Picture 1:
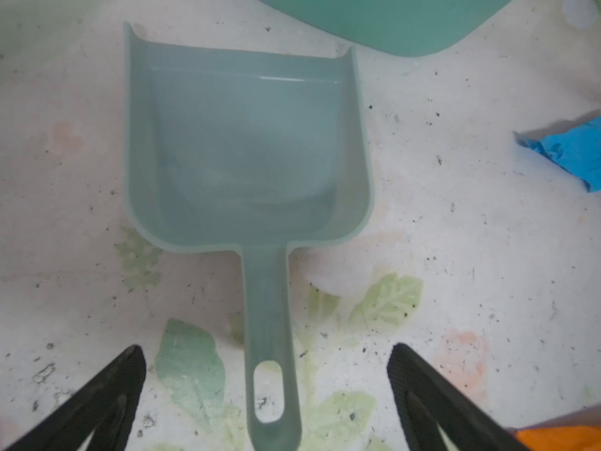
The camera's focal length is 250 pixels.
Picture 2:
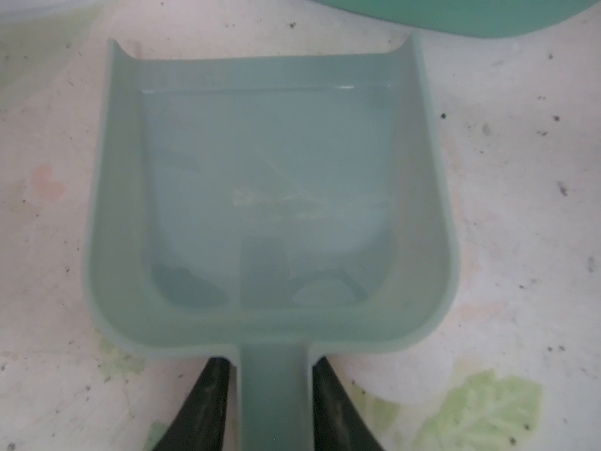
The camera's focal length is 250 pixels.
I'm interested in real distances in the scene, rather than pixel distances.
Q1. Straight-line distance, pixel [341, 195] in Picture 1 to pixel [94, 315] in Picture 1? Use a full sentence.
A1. The estimated distance from pixel [94, 315] in Picture 1 to pixel [341, 195] in Picture 1 is 5.6 inches.

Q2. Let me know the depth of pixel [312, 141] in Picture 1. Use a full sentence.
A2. Along the camera's viewing axis, pixel [312, 141] in Picture 1 is 6.1 inches out.

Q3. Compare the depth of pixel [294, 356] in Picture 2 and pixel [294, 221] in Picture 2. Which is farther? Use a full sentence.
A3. Out of pixel [294, 356] in Picture 2 and pixel [294, 221] in Picture 2, the one further from the camera is pixel [294, 221] in Picture 2.

